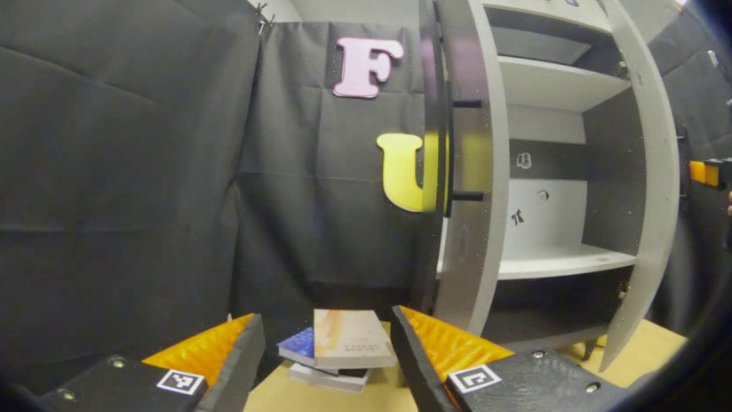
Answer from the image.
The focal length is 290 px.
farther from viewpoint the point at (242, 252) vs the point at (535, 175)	point at (242, 252)
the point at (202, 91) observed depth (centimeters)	80.9
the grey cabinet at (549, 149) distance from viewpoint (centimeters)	74.2
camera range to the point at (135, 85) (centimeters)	53.2
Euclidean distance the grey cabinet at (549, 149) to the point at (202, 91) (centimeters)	119.3
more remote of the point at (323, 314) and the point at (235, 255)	point at (235, 255)
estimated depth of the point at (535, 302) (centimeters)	70.9
